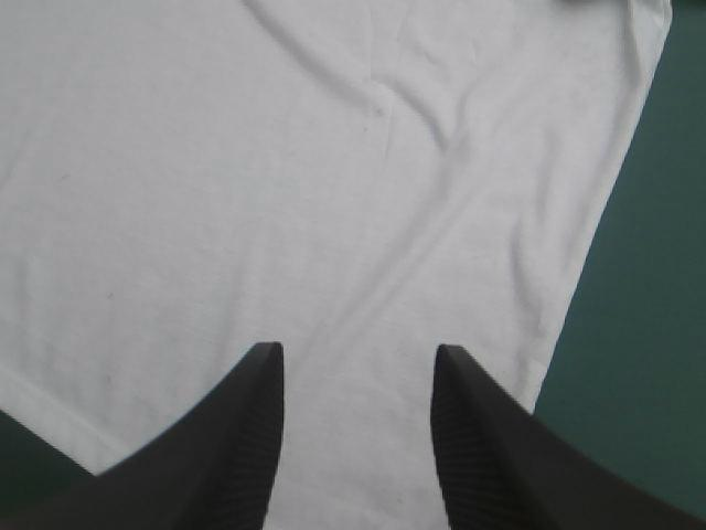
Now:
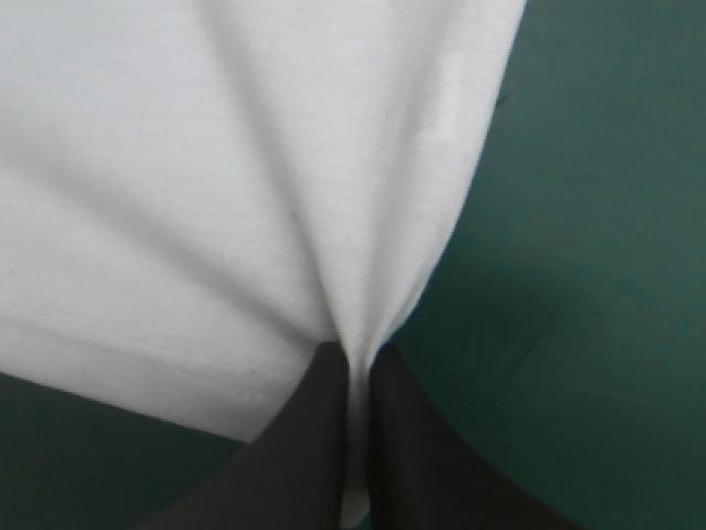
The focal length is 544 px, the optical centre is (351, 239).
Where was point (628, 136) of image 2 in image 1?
[560, 399]
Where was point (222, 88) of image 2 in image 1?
[346, 354]
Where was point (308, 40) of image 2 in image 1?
[392, 333]
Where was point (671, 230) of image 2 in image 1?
[587, 455]
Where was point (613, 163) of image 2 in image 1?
[554, 413]
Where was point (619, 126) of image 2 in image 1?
[555, 393]
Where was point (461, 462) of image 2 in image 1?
on the gripper
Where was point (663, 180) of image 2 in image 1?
[581, 426]
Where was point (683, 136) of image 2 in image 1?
[590, 402]
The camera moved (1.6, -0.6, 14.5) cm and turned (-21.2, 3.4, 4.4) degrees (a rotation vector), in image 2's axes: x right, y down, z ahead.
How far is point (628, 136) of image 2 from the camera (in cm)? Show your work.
Match in image 1: (560, 399)
Lens distortion: small
Corrected for the turn = (560, 399) rotated by (21.2, -3.4, -4.4) degrees = (521, 178)
Parallax in x = 521 − 628 = -107 px
Pixels from centre = 521 − 351 = 170 px
Depth = (focal length × move right − pixels from centre × move ahead) ÷ parallax = (544 × 1.6 − 170 × 14.5) ÷ (-107) = (870.4 − 2465) ÷ (-107) = -1594.6 ÷ (-107) = 14.9 cm
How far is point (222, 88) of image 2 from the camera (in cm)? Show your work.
Match in image 1: (346, 354)
Lens distortion: small
Corrected for the turn = (346, 354) rotated by (21.2, -3.4, -4.4) degrees = (315, 152)
Parallax in x = 315 − 222 = 93 px
Pixels from centre = 315 − 351 = -36 px
Depth = (focal length × move right − pixels from centre × move ahead) ÷ parallax = (544 × 1.6 − (-36) × 14.5) ÷ 93 = (870.4 − (-522)) ÷ 93 = 1392.4 ÷ 93 = 15.0 cm
